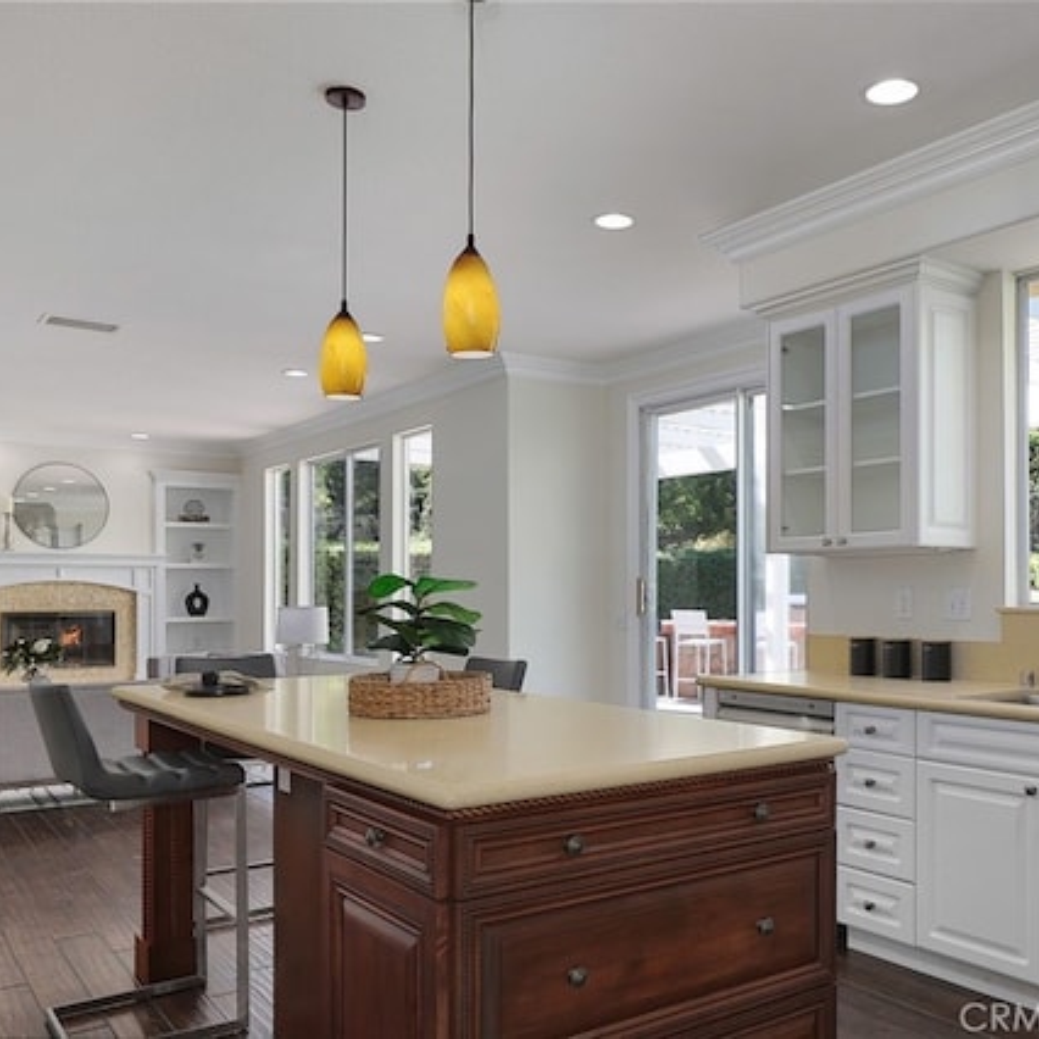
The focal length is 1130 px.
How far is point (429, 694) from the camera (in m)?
2.680
